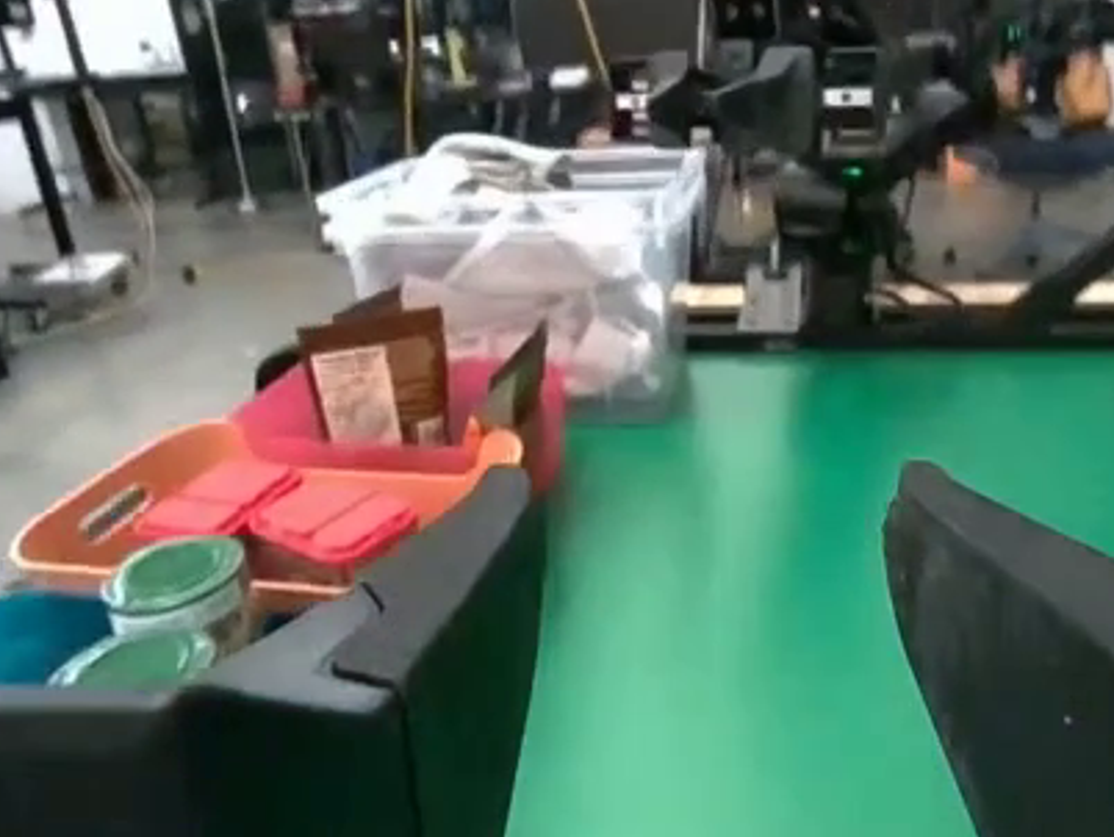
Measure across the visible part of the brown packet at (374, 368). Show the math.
Real size ~ 7.9 cm
Opposite edges: (308, 368), (444, 368)
Size in pixels = 444 - 308 = 136 px
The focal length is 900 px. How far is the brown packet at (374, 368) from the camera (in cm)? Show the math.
Depth = focal length * real size / size in pixels = 900 * 7.9 / 136 = 52.3 cm
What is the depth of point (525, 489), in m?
0.097
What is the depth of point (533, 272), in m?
0.653
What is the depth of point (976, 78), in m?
0.840
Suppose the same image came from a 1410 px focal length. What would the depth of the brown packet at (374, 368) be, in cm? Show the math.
Depth = focal length * real size / size in pixels = 1410 * 7.9 / 136 = 81.9 cm
